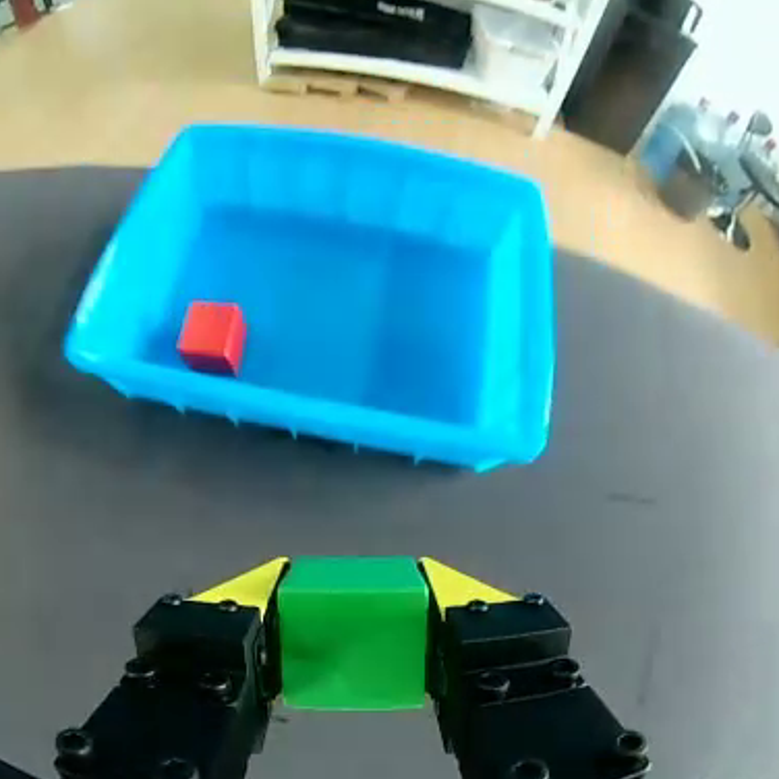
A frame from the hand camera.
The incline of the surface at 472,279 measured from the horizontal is 3°.
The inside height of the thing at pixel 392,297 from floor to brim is 71 millimetres.
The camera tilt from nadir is 21°.
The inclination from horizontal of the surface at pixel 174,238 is 87°.
